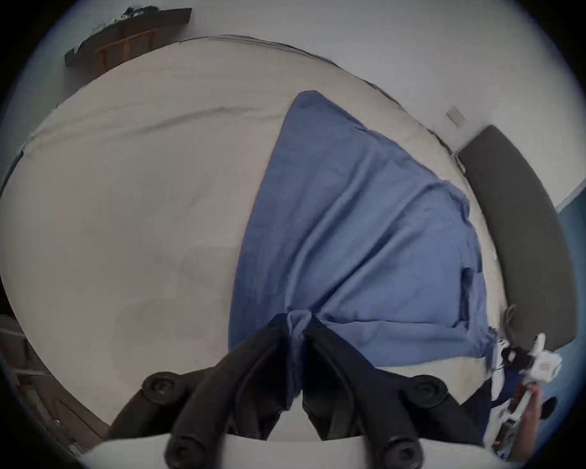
Q1. From the camera, how far is the surface at [236, 128]? A rough figure will do.
A1. Roughly 21 centimeters.

Q2. Please compute the straight-line distance between the surface at [230, 226] and the surface at [236, 128]. A rough figure will do.
A2. I get 14 centimeters.

Q3. As seen in the photo, which lies farther from the camera: the surface at [230, 226] or the surface at [238, 130]?
A3. The surface at [238, 130] is deeper.

Q4. How far away does the surface at [191, 262] sit from the point where this was shot? A rough figure will do.
A4. Depth: 13 centimeters.

Q5. Distance of the surface at [235, 86] relative to the surface at [238, 130]? A rough figure will do.
A5. The distance is about 17 centimeters.

Q6. what depth is the surface at [145, 201] at
A rough figure will do.
A6. About 13 centimeters.

Q7. Distance between the surface at [191, 262] and the surface at [145, 201] please
A rough figure will do.
A7. Estimated: 8 centimeters.

